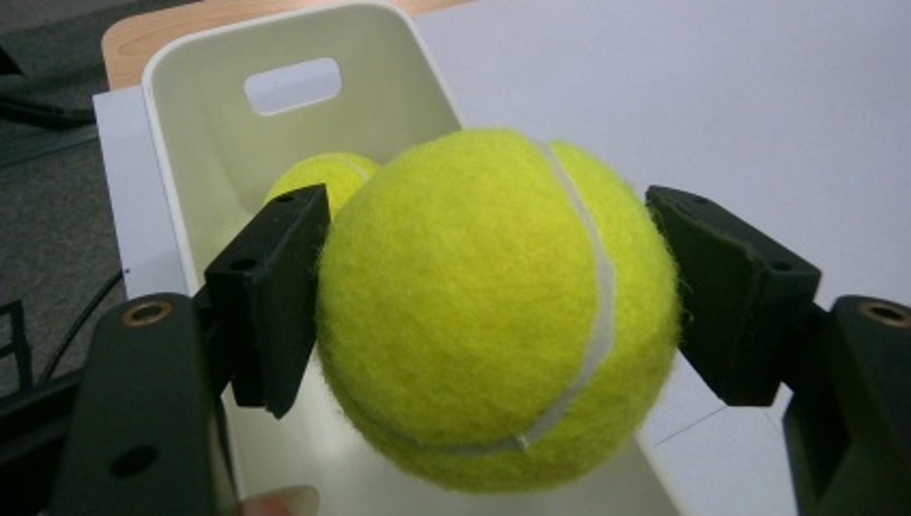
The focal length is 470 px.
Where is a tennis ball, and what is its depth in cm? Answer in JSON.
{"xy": [497, 306], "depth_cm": 7.2}
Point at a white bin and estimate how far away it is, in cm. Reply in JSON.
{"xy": [226, 145], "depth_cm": 20.7}
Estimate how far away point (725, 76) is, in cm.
31.5
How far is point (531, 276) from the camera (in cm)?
7.2
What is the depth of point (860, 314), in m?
0.070
